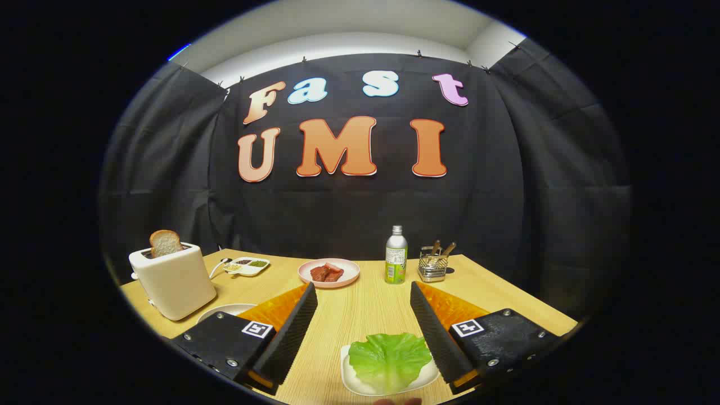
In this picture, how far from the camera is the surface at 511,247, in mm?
649

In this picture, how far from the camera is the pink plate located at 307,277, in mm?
543

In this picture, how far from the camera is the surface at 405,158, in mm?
772

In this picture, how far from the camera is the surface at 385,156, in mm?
780

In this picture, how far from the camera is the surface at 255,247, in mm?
927

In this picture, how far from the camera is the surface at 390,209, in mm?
810

